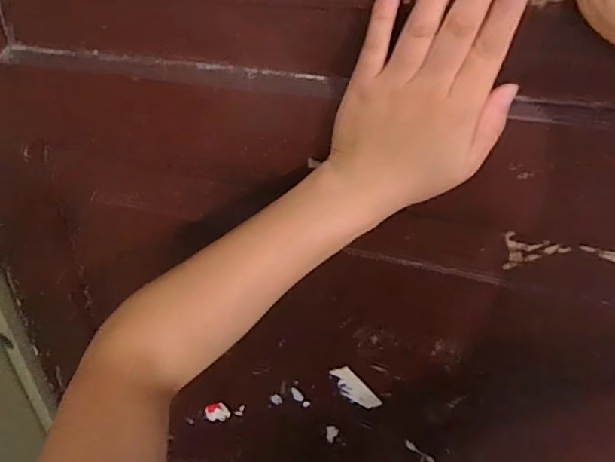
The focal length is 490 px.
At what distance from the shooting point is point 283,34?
61.1 centimetres

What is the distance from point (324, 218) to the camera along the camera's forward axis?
32.6cm

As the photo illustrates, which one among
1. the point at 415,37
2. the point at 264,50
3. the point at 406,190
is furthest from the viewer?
the point at 264,50

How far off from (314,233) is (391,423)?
64.7 cm

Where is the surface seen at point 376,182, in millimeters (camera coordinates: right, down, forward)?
(41, -31, 315)

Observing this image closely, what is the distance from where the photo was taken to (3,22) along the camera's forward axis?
1.210 ft

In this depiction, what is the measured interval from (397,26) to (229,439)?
2.311 ft

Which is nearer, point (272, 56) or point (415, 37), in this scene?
point (415, 37)

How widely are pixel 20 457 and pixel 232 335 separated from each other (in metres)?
0.647

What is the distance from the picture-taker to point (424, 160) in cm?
30.6

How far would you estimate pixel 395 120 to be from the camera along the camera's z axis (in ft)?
0.976

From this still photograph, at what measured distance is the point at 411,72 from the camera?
11.32 inches

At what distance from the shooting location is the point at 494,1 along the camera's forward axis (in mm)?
269

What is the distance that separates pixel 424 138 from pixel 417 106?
0.019 metres

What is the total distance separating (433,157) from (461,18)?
0.256 ft

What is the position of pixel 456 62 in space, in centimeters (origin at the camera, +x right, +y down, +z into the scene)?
(8.0, -9.4, 28.2)

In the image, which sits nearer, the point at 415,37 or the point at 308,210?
the point at 415,37

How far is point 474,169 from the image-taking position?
12.32 inches

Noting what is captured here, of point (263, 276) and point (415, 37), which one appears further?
point (263, 276)

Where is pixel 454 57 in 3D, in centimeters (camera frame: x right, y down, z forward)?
(7.9, -9.6, 28.1)

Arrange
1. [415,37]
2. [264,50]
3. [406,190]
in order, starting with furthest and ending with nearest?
[264,50], [406,190], [415,37]

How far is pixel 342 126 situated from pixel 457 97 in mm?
69

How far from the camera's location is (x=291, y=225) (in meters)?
0.326
